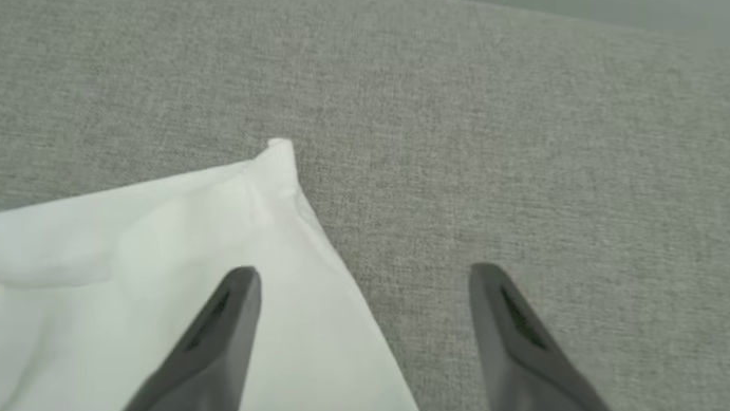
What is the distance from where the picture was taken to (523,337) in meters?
0.085

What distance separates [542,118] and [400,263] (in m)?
0.079

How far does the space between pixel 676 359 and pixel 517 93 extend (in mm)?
104

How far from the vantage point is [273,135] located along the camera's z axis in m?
0.168

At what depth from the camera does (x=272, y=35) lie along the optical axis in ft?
0.622

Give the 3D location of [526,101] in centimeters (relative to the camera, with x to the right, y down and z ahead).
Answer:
(5.9, -3.7, 19.4)

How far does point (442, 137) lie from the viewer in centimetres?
18.0

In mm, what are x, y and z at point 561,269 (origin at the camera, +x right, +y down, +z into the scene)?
(63, 21, 168)

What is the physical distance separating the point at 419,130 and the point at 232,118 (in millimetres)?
62

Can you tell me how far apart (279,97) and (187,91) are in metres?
0.030

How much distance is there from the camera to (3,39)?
0.550 ft

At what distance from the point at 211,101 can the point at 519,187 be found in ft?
0.346

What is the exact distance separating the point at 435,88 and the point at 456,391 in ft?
0.341

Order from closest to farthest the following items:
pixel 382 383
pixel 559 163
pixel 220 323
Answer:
pixel 220 323
pixel 382 383
pixel 559 163

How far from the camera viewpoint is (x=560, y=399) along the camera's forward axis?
0.074 meters

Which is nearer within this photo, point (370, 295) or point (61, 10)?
point (370, 295)

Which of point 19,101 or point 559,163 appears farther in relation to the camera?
point 559,163

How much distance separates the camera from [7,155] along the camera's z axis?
0.148 m

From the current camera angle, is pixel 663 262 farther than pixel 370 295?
Yes

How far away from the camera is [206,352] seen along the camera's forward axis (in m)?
0.079

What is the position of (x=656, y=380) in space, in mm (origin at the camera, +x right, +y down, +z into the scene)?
(90, 54, 161)

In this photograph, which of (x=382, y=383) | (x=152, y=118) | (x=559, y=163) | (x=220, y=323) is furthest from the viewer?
(x=559, y=163)

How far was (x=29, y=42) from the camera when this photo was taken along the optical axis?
0.553 feet
